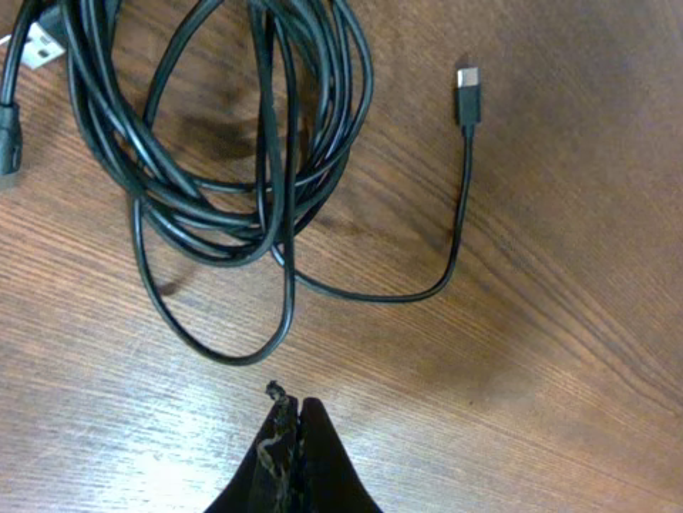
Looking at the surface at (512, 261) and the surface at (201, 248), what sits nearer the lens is the surface at (201, 248).
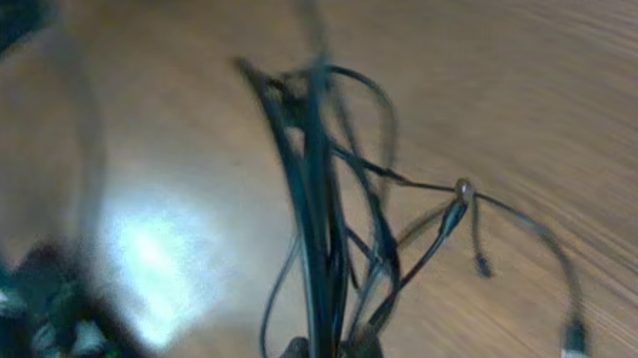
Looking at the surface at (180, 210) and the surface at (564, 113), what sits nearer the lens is the surface at (564, 113).
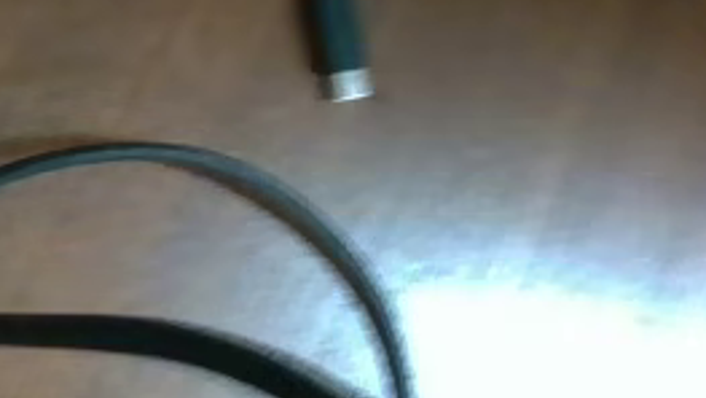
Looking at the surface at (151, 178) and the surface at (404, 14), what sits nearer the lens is the surface at (151, 178).
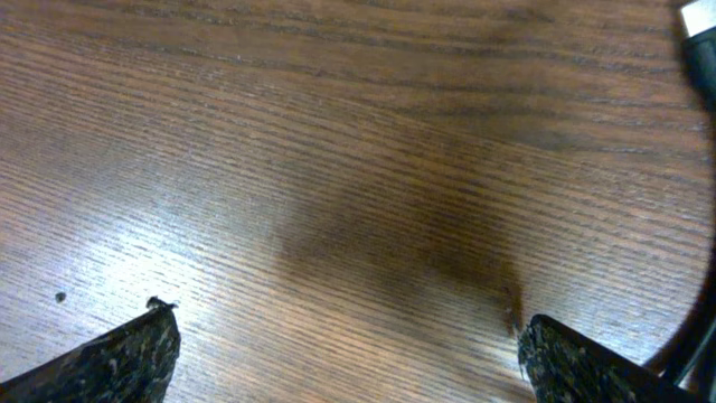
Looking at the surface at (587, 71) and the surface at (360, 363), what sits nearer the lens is the surface at (587, 71).
